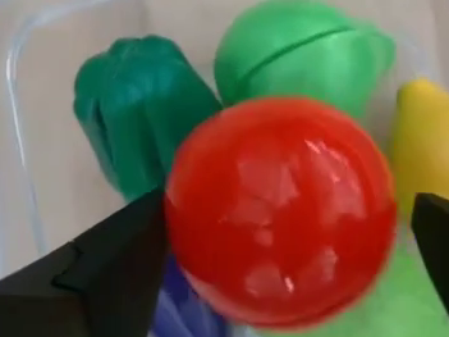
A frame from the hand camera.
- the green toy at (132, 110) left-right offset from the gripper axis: 4.2 cm to the left
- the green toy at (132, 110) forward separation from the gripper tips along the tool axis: 1.1 cm
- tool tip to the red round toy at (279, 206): 3.0 cm
